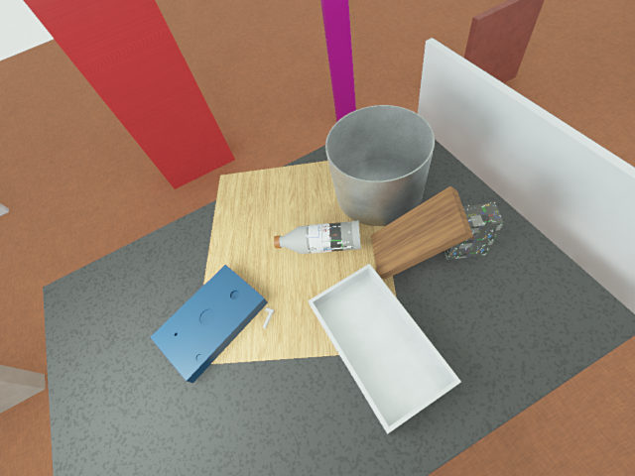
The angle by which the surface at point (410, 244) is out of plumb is 48 deg.
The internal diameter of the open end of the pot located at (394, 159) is 22.2cm.
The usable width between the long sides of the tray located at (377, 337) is 13.8cm.
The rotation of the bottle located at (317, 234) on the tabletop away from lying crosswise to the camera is 0 deg.
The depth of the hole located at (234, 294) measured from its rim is 0.6cm.
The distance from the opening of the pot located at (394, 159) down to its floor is 16.5cm.
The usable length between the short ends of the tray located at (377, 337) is 25.9cm.
